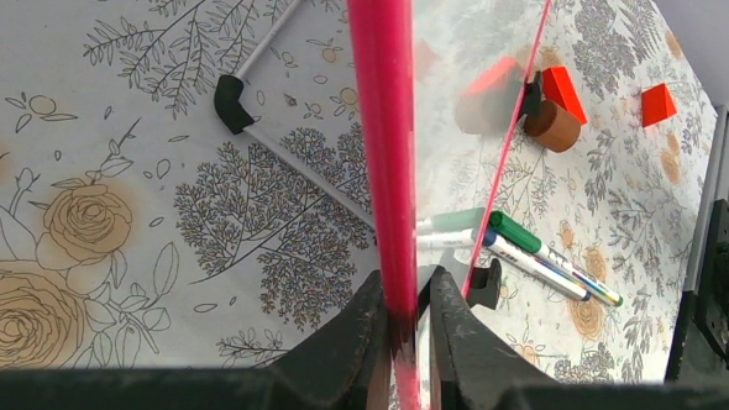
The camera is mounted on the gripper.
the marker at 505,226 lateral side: right
